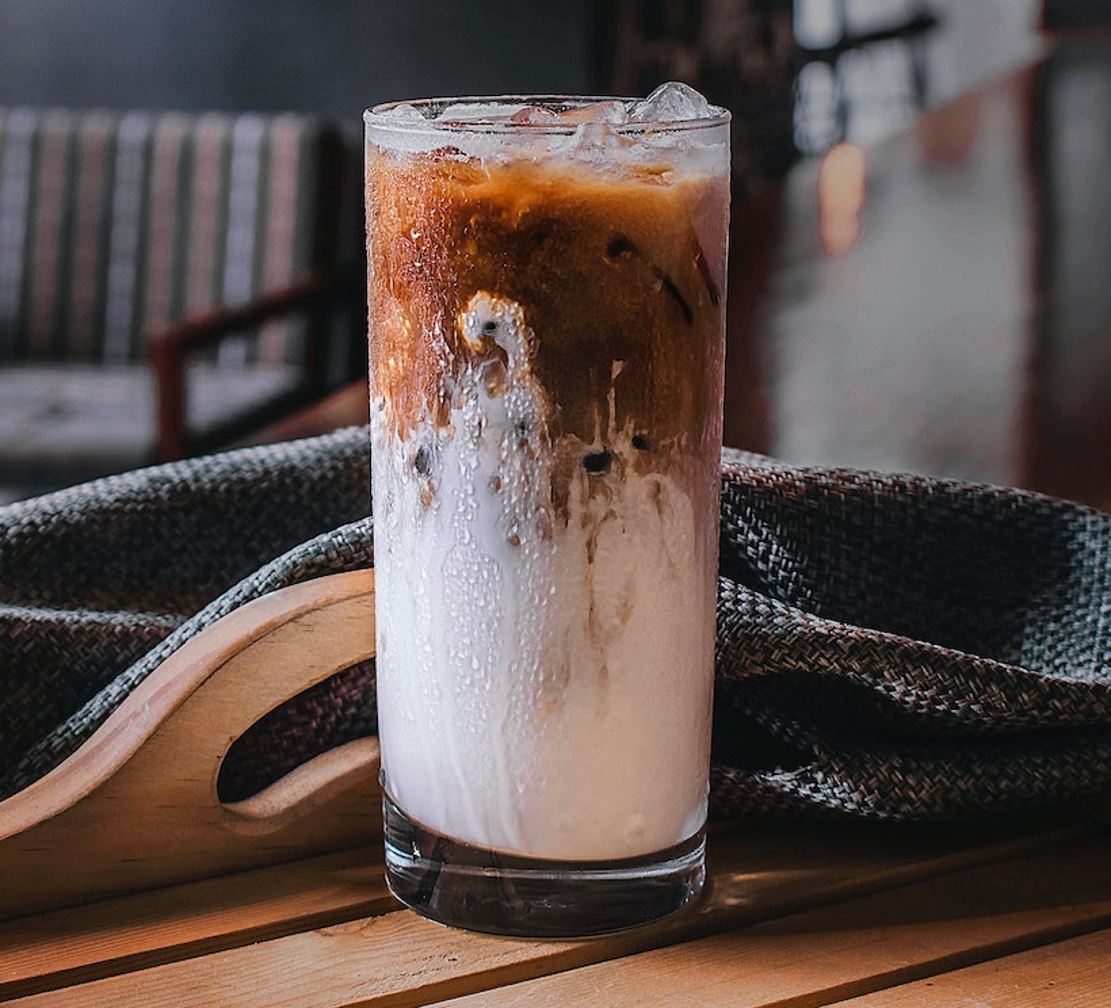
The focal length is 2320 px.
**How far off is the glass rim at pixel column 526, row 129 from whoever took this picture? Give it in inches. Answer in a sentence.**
The glass rim at pixel column 526, row 129 sits 15.7 in from the camera.

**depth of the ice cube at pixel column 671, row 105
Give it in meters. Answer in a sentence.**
Measured from the camera, the ice cube at pixel column 671, row 105 is 0.416 m away.

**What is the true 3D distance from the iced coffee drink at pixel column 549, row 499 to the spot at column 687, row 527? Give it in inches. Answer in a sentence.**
Between the iced coffee drink at pixel column 549, row 499 and the spot at column 687, row 527, the distance is 1.1 in.

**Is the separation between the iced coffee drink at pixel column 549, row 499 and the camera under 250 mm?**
No

